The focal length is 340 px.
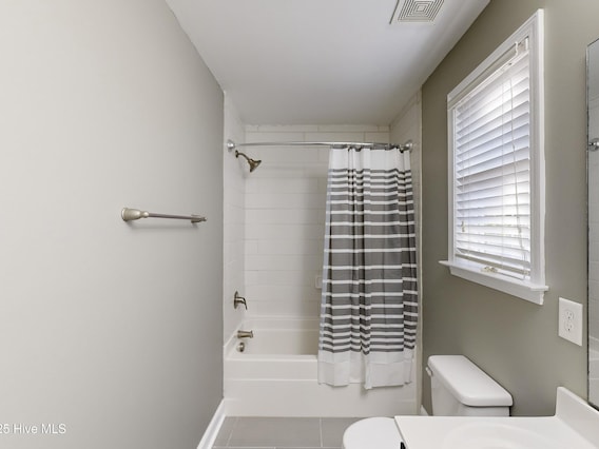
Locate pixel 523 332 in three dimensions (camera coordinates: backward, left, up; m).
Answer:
(-1.29, -0.86, -0.42)

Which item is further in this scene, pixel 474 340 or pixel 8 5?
pixel 474 340

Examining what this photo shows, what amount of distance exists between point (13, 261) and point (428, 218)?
216 centimetres

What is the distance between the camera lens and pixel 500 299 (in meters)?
1.44

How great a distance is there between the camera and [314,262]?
3.33 metres

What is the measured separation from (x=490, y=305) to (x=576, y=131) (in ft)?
2.64

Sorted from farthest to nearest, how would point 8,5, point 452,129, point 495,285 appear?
point 452,129, point 495,285, point 8,5

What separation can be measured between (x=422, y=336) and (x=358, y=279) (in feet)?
1.99

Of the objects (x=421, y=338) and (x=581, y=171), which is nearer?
(x=581, y=171)

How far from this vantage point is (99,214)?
1.04m

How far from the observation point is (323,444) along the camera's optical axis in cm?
216

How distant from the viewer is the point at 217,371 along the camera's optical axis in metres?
2.34

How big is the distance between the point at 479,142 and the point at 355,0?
2.79 ft

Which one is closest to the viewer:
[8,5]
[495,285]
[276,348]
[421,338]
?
[8,5]

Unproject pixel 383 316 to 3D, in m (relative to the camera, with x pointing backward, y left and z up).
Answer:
(-2.46, -0.61, -0.67)

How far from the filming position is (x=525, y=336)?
1.28 metres

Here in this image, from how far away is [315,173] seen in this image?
334cm

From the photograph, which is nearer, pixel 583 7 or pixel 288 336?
pixel 583 7

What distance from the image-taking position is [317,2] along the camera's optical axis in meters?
1.47

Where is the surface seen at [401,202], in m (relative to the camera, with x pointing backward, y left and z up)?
(-2.51, -0.75, 0.16)

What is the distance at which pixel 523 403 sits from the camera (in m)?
1.30

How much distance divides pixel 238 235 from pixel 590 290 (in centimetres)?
249

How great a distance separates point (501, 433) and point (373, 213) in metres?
1.63
